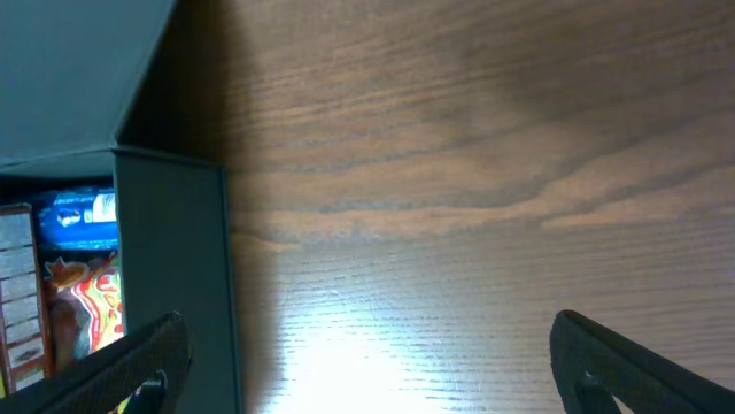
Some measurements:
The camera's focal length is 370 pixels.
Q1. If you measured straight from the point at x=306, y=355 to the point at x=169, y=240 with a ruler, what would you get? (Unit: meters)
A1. Straight line: 0.108 meters.

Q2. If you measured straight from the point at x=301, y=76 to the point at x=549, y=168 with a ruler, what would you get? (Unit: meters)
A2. Straight line: 0.155 meters.

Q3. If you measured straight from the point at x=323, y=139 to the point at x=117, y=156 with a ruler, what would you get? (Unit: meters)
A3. Straight line: 0.108 meters.

